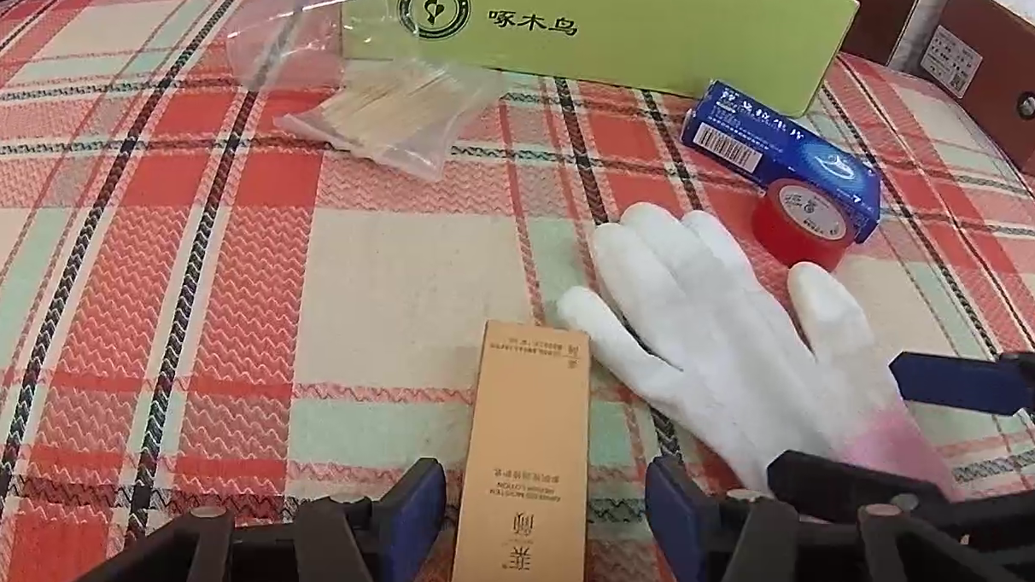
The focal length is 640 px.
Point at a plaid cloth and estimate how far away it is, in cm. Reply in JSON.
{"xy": [139, 306], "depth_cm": 18.2}
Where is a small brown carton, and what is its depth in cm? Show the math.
Location: (523, 499)
Edge pixels: (466, 468), (586, 482)
Size in the image = sqrt((586 - 466)^2 + (482 - 468)^2) = 121 px
Actual size ≈ 3.0 cm
Distance from the camera = focal length * actual size / size in the image = 640 * 3.0 / 121 = 15.9 cm
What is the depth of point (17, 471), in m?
0.133
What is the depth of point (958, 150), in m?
0.413
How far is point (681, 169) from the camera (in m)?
0.294
